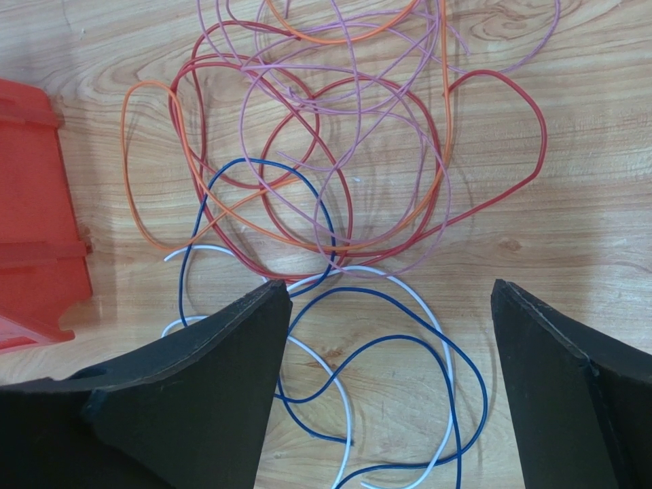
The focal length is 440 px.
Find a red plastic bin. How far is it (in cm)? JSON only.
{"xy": [26, 280], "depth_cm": 25.3}
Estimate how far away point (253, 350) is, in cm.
11.2
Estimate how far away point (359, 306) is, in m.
0.224
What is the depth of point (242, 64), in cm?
24.1
